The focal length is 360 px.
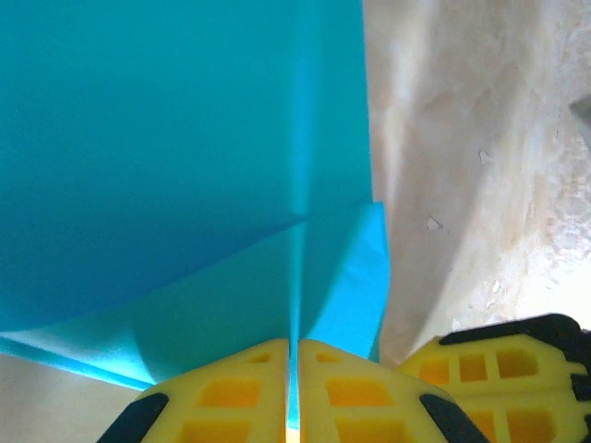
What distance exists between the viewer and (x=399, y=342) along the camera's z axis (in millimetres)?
135

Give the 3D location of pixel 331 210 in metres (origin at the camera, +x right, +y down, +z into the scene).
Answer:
(0.011, -0.004, 0.100)

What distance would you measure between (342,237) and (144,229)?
0.052 m

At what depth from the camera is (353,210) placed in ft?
0.340

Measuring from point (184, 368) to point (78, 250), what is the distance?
0.033m

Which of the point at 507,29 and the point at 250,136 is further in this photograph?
the point at 507,29

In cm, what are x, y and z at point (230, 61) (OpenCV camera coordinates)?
(-1.3, -3.5, 7.8)

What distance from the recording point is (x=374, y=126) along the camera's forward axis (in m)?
0.113

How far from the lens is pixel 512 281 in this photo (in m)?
0.210

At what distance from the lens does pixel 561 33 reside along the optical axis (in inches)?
8.71

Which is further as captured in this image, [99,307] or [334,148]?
[334,148]

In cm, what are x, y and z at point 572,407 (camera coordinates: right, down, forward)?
(6.5, 4.2, 8.2)

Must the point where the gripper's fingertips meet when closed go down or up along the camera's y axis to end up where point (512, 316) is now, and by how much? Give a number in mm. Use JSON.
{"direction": "down", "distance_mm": 20}

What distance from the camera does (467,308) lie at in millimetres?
171

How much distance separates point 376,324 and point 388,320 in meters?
0.016

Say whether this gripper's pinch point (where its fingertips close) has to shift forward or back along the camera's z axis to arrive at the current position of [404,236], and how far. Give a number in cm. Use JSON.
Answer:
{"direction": "forward", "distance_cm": 3.6}

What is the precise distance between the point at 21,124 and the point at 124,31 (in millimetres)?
24

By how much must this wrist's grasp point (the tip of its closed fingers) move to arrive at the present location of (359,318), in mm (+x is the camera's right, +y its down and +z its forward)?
(20, -6, 16)

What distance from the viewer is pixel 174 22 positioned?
0.071 meters

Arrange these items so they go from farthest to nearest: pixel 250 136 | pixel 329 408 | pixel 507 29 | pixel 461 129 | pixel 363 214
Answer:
1. pixel 507 29
2. pixel 461 129
3. pixel 363 214
4. pixel 250 136
5. pixel 329 408

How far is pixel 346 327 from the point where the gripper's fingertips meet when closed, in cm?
2.1

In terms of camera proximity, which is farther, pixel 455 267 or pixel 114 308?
pixel 455 267

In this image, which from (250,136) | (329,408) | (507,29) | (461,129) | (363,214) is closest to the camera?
(329,408)

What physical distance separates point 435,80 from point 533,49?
107mm

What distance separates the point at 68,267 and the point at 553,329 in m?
0.123

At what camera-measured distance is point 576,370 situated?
0.291 ft

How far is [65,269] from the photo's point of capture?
2.57 inches
